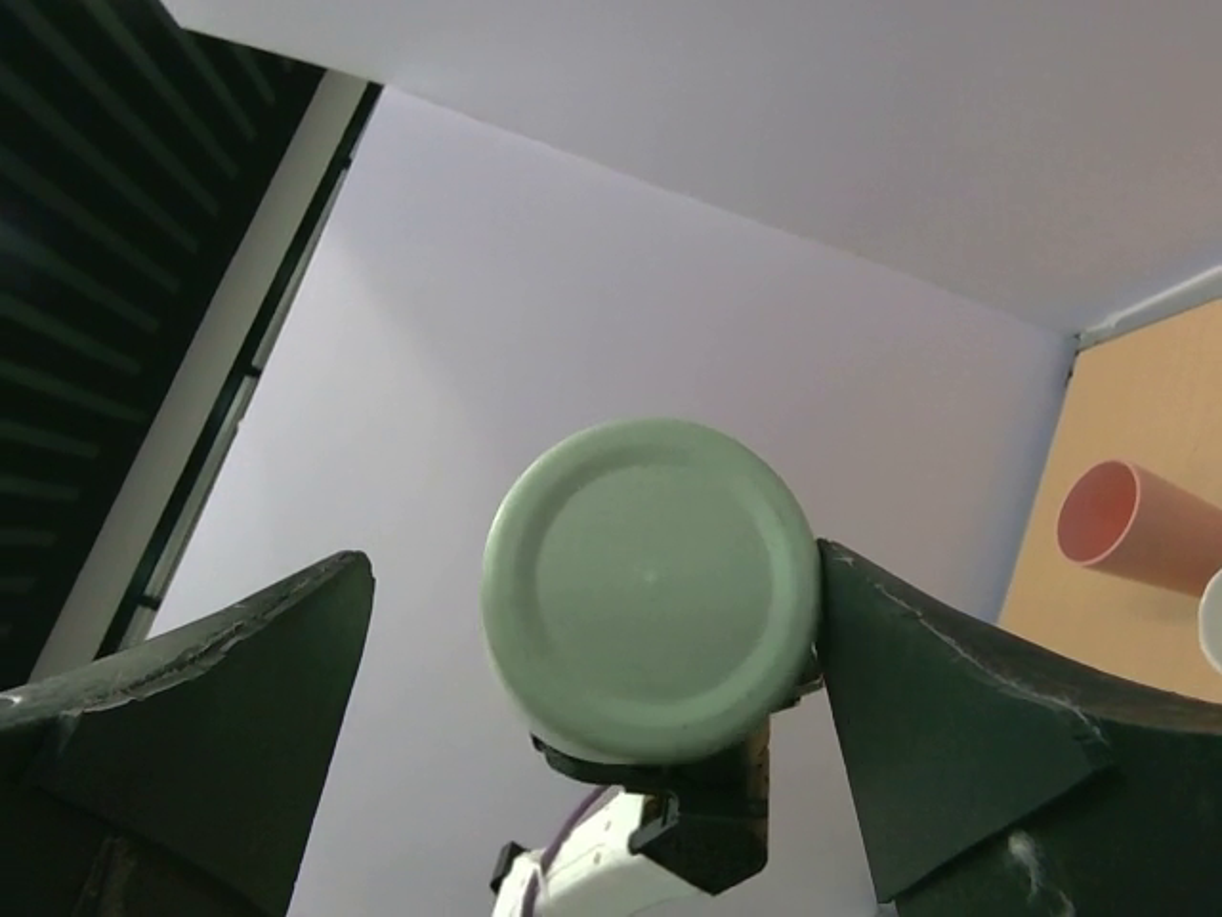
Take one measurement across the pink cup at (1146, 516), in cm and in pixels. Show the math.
True span ≈ 7.7 cm
Edges: (1130, 578), (1157, 476)
Span in pixels = √((1157 - 1130)² + (578 - 476)²) = 106 px
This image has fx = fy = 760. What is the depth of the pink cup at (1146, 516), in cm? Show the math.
Depth = focal length × true span / span in pixels = 760 × 7.7 / 106 = 55.2 cm
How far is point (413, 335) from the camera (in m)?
0.90
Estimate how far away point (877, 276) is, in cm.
92.7
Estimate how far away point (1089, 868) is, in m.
0.06
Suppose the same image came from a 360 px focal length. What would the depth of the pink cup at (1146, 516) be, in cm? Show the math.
Depth = focal length × true span / span in pixels = 360 × 7.7 / 106 = 26.2 cm
